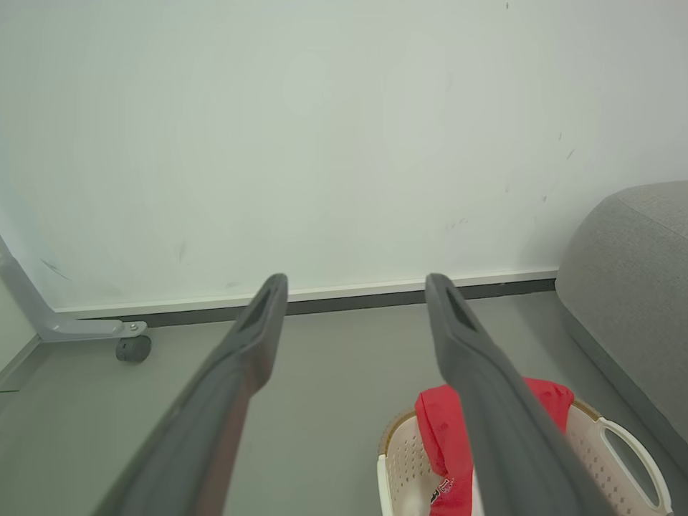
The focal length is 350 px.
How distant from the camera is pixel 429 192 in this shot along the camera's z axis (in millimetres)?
692

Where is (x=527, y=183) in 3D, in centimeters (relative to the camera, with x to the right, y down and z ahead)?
(37.9, -15.3, 69.9)

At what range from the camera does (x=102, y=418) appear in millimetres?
601

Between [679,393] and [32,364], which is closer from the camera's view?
[679,393]

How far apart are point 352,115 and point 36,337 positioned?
74.7 centimetres

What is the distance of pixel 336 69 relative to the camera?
1.886 feet

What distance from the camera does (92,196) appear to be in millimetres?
641

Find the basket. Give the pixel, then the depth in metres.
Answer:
(615, 459), 0.380 metres

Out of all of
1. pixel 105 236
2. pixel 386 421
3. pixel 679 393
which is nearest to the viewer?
pixel 679 393

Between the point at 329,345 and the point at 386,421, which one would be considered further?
the point at 329,345

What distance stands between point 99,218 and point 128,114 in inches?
8.39

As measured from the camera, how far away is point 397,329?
768 mm

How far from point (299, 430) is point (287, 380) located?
108 millimetres

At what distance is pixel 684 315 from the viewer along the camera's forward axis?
0.422 metres

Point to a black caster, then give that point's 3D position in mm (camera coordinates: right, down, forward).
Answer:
(133, 349), at (-419, 183, 683)

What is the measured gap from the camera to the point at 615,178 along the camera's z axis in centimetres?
70.7

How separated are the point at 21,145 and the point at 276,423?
651 mm

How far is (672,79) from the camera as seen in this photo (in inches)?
24.11

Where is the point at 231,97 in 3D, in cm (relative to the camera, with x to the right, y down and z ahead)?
(-18.6, -26.7, 58.3)
